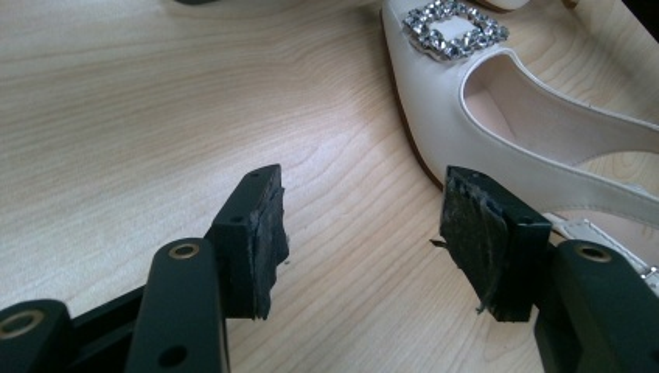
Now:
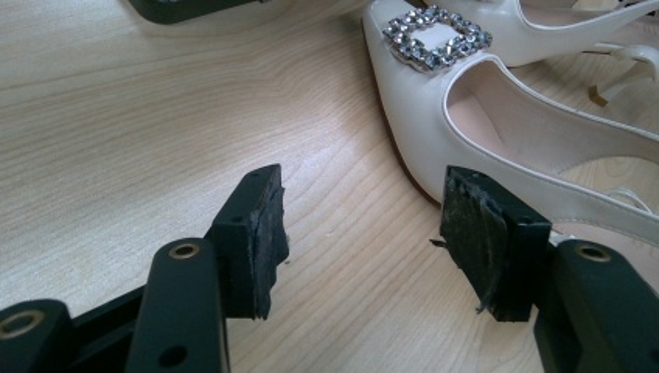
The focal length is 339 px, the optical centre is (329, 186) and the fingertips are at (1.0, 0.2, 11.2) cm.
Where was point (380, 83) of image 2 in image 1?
[396, 72]
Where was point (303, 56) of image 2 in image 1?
[323, 44]
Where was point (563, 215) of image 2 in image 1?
[576, 202]
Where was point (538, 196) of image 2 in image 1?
[553, 184]
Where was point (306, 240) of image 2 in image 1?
[321, 220]
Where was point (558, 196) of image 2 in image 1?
[572, 184]
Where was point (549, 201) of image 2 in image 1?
[563, 189]
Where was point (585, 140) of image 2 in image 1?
[597, 135]
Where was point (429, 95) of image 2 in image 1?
[446, 84]
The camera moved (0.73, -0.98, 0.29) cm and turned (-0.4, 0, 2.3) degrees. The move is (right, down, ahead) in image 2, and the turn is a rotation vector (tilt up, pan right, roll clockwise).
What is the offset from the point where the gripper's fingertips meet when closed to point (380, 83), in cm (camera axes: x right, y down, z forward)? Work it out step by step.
In image 1: (396, 72)
Lens distortion: small
Corrected for the turn = (396, 72) rotated by (0.4, 0, -2.3) degrees = (391, 67)
Parallax in y = 67 − 83 = -16 px
Pixels from centre = 67 − 186 = -119 px
Depth = (focal length × move down − pixels from centre × move ahead) ÷ parallax = (339 × (-0.98) − (-119) × 0.29) ÷ (-16) = (-332.22 − (-34.51)) ÷ (-16) = -297.71 ÷ (-16) = 18.6 cm
Right of the camera = (x − centre x) × depth ÷ focal length = (380 − 329) × 18.6 ÷ 339 = 2.8 cm
Down from the camera = (y − centre y) × depth ÷ focal length = (83 − 186) × 18.6 ÷ 339 = -5.7 cm
From the fingertips = (right, down, depth) − fingertips = (2.8, -5.7, 18.6) − (1.0, 0.2, 11.2) = (1.8, -5.9, 7.4) cm
Is that point where the fingertips would close? no
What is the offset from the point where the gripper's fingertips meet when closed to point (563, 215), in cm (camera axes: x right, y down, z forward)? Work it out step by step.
In image 1: (576, 202)
Lens distortion: small
Corrected for the turn = (576, 202) rotated by (0.4, 0, -2.3) degrees = (576, 190)
Parallax in y = 190 − 215 = -25 px
Pixels from centre = 190 − 186 = 4 px
Depth = (focal length × move down − pixels from centre × move ahead) ÷ parallax = (339 × (-0.98) − 4 × 0.29) ÷ (-25) = (-332.22 − 1.16) ÷ (-25) = -333.38 ÷ (-25) = 13.3 cm
Right of the camera = (x − centre x) × depth ÷ focal length = (563 − 329) × 13.3 ÷ 339 = 9.2 cm
Down from the camera = (y − centre y) × depth ÷ focal length = (215 − 186) × 13.3 ÷ 339 = 1.1 cm
From the fingertips = (right, down, depth) − fingertips = (9.2, 1.1, 13.3) − (1.0, 0.2, 11.2) = (8.2, 0.9, 2.1) cm
Is that point where the fingertips would close? no
